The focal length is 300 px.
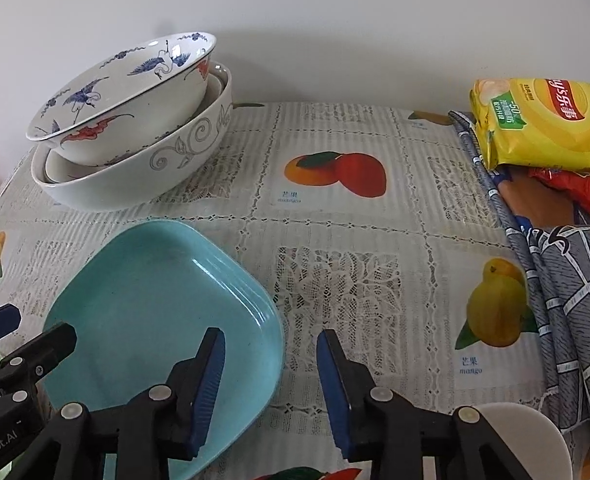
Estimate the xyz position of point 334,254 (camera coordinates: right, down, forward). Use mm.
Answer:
(26, 10, 195)

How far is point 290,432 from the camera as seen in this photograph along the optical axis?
0.442 feet

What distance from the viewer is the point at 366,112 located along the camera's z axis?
0.30 meters

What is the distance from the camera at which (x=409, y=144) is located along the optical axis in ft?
0.87

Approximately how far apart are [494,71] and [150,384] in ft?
1.47

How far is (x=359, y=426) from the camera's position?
0.07 m

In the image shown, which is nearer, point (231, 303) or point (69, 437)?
point (69, 437)

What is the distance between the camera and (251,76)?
304mm

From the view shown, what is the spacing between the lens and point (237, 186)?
0.769 feet

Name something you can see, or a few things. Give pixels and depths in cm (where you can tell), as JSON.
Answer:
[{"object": "square teal plate", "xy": [163, 324], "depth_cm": 16.5}, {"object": "small white bowl", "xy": [527, 446]}, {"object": "yellow chip bag", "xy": [551, 125]}]

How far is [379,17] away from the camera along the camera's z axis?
9.41 inches

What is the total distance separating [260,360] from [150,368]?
0.225ft

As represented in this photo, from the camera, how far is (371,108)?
30.4cm

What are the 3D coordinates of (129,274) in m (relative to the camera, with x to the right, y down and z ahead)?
(-0.111, 0.022, 0.178)

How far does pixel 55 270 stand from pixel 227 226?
0.16 metres

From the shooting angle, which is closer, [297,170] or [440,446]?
[440,446]

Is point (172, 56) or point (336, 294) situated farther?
point (172, 56)

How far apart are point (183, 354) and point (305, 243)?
0.11 metres
